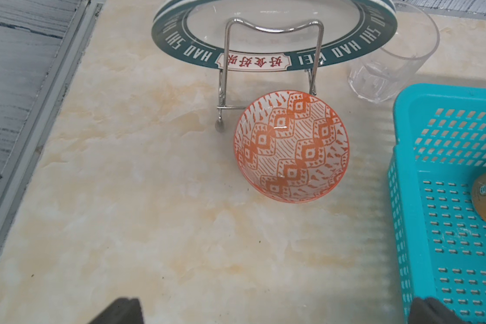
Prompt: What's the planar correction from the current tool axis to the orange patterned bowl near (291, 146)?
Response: 2.9 cm to the right / 6.9 cm down

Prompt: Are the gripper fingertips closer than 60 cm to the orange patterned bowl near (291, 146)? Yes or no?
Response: yes

